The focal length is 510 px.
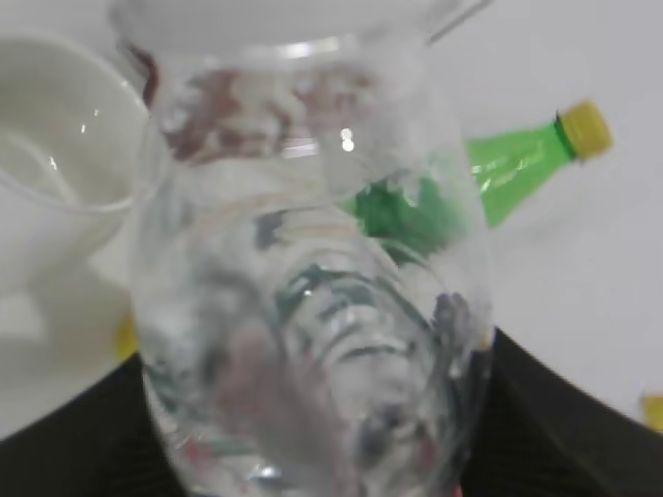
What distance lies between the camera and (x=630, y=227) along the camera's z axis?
36.9 cm

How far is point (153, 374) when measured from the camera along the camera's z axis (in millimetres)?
85

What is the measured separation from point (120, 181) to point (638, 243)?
1.139 feet

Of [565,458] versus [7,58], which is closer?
[565,458]

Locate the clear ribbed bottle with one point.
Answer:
[311, 281]

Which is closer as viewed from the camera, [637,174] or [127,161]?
[127,161]

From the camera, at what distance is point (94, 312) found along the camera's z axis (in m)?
0.247

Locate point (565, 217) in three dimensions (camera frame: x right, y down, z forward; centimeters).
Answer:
(17.4, -0.9, 38.4)

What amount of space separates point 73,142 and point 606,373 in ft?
1.212

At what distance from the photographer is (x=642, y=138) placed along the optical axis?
1.205 ft

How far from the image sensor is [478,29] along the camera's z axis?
1.352 feet

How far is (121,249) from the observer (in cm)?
27.3

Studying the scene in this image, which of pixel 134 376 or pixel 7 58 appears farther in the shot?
pixel 7 58

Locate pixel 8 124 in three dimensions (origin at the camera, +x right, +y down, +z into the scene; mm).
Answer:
(-161, -52, 254)

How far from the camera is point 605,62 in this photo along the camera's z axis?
374mm

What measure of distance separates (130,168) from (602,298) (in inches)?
12.88

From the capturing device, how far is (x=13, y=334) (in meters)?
0.217

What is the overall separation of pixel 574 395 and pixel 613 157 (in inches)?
13.64
